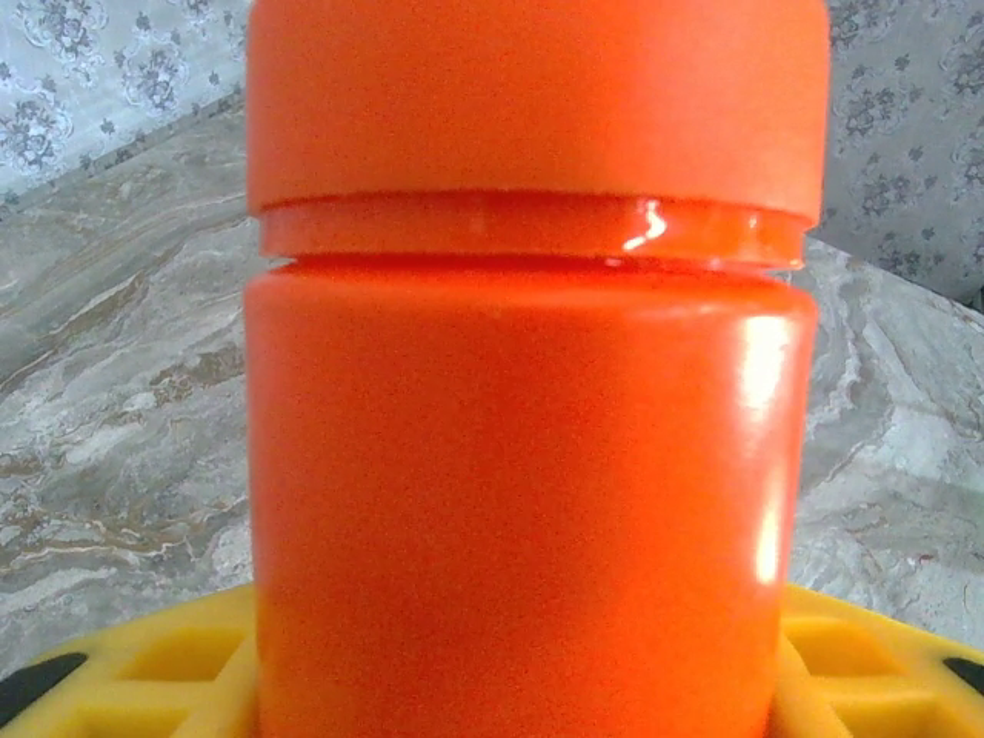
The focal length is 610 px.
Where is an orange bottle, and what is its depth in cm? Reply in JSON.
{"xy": [528, 369], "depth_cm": 4.6}
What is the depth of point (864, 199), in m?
0.620
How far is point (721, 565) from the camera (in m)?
0.052
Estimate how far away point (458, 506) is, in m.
0.048
